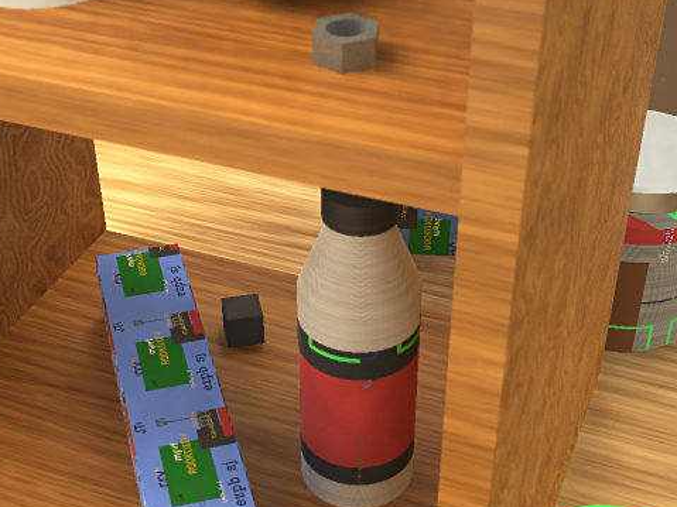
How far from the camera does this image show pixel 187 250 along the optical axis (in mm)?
669

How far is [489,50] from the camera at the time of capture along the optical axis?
24.7cm

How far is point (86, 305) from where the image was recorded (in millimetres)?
628

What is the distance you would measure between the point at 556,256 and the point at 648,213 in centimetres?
24.3

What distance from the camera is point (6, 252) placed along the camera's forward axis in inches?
23.39

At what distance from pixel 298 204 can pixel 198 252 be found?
0.09 meters

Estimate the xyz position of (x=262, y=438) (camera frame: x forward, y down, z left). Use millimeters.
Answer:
(546, 86, 36)

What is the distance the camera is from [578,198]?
0.36 m

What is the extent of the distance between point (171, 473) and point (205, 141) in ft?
0.73

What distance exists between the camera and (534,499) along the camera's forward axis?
43.8 centimetres

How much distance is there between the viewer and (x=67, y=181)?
63.5 cm

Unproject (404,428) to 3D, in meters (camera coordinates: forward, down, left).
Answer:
(0.495, 0.074, -0.028)

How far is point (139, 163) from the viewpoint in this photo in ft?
2.54
